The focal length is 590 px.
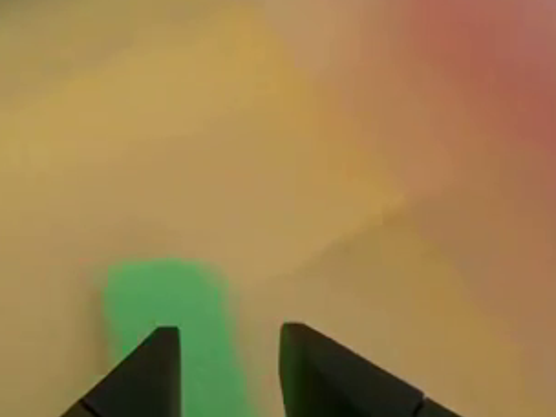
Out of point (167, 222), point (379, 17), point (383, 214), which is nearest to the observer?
point (167, 222)

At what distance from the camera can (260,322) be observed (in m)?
0.156

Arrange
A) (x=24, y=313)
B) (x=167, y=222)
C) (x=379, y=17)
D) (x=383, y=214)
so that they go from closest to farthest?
(x=24, y=313)
(x=167, y=222)
(x=383, y=214)
(x=379, y=17)

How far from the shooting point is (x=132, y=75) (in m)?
0.169

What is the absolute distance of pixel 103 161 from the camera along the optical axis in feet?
0.517

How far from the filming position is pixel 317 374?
0.086 metres

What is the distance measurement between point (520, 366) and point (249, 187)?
9.0 centimetres

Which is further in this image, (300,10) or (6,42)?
(300,10)

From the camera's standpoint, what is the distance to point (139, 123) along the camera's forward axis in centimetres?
16.5

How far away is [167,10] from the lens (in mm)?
180

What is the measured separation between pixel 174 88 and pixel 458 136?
0.090 metres

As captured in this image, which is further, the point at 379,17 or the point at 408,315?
the point at 379,17

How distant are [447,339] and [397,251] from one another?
2.7 cm

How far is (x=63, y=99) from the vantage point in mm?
159

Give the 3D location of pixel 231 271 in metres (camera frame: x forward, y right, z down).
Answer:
(0.159, -0.013, 0.017)

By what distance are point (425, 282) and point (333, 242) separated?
2.8 centimetres

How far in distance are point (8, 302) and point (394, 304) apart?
10.4cm

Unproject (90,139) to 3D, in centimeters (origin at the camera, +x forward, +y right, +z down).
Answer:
(15.8, -5.2, -1.9)

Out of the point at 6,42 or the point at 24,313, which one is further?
the point at 6,42

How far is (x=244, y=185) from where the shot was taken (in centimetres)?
16.9

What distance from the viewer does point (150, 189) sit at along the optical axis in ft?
0.523

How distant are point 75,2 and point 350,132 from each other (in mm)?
90

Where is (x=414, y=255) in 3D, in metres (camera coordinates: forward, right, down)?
(0.179, 0.038, 0.014)
